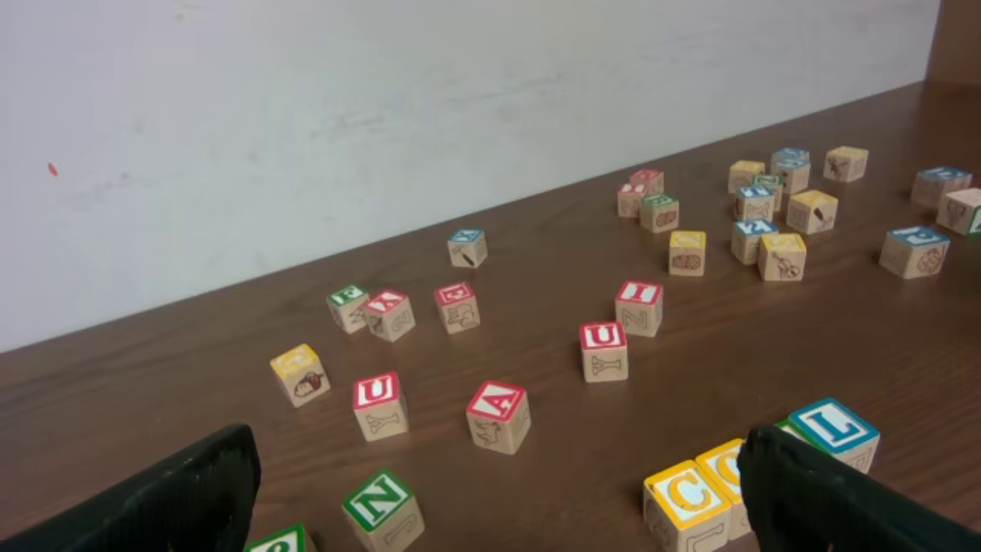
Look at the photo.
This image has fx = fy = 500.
How far off is the green block near [379, 497] from the fingertips in each gripper direction? Roughly is fine.

59 mm to the left, 145 mm down, 111 mm forward

How far is the cube near [498, 411] laterally from where the fingertips are? Roughly is fine.

4 mm to the right

What is the depth gap between the gripper fingertips and the cube near [498, 411], along the approach direction only? Roughly is fine.

roughly 160 mm

